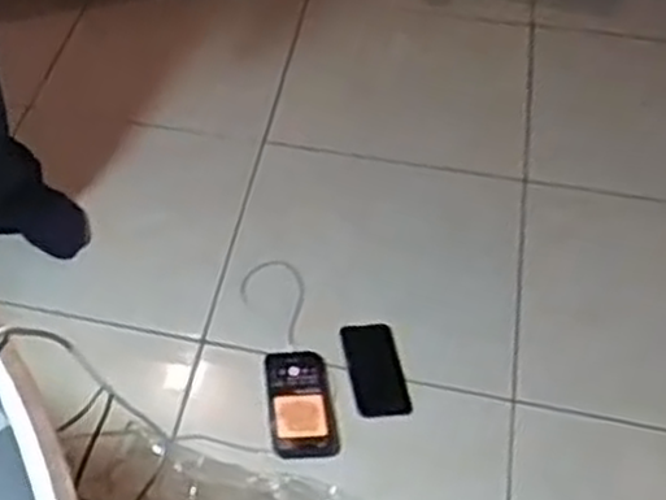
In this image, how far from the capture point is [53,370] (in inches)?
50.49

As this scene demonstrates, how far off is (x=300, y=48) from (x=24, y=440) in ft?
3.99

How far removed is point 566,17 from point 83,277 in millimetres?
965

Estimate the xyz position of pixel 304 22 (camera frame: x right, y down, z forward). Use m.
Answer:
(-0.057, -0.387, 1.680)

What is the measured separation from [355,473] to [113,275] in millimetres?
453

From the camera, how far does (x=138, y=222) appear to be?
1369 millimetres

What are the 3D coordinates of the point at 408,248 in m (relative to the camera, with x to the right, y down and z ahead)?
(0.101, -0.002, 1.459)

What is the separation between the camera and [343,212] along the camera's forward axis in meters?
1.47

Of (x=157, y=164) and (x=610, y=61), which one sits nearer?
(x=157, y=164)

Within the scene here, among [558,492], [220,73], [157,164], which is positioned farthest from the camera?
[220,73]

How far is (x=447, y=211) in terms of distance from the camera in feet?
4.87

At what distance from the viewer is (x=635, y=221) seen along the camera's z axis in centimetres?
150.1

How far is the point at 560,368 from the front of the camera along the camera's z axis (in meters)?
1.51

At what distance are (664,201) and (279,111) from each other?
593mm

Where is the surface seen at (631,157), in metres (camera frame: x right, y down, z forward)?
(0.434, -0.138, 1.562)

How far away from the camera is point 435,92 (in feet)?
5.64

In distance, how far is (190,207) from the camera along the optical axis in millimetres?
1393

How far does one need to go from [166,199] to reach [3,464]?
870 mm

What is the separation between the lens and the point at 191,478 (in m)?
0.96

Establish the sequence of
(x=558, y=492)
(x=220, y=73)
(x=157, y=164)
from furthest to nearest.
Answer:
1. (x=220, y=73)
2. (x=157, y=164)
3. (x=558, y=492)

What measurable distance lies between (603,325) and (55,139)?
0.89m

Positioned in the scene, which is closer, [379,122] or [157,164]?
[157,164]
